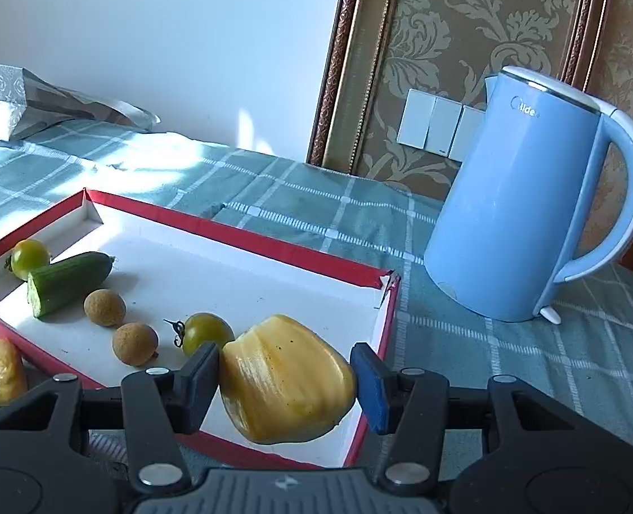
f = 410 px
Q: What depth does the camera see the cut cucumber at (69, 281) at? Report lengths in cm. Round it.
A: That's 27 centimeters.
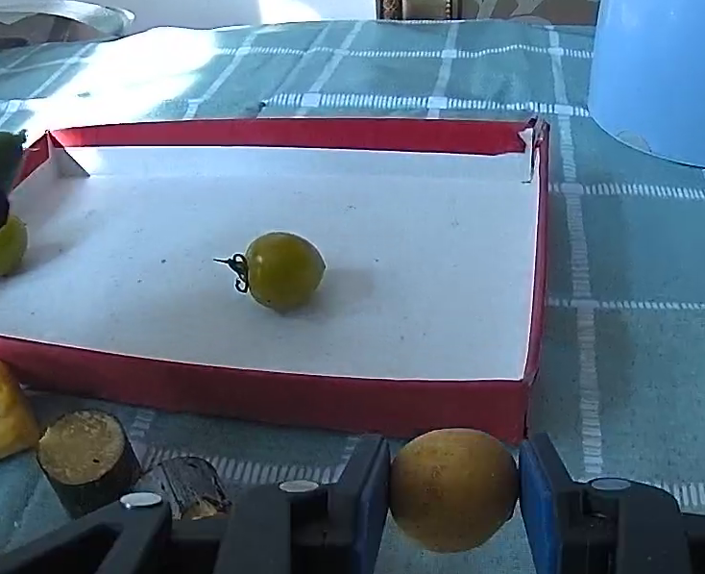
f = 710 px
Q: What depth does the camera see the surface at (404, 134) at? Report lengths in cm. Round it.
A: That's 39 centimeters.
